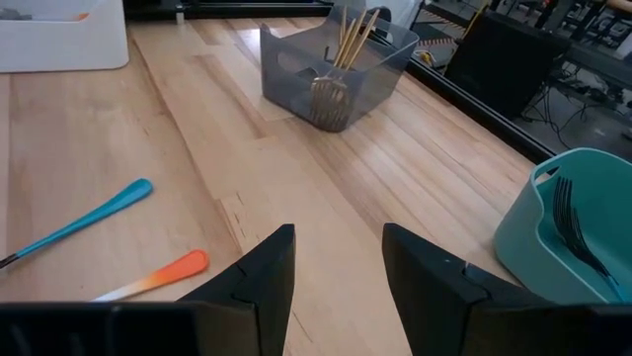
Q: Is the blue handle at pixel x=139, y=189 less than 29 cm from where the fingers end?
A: Yes.
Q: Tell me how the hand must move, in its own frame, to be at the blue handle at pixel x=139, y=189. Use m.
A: 0.154 m left, 0.044 m down, 0.147 m forward.
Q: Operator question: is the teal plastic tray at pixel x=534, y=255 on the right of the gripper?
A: Yes.
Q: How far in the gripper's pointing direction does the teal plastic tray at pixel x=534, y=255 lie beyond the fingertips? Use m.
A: 0.109 m forward.
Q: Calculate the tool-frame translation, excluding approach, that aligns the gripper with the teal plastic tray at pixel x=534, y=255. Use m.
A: 0.157 m right, 0.082 m down.
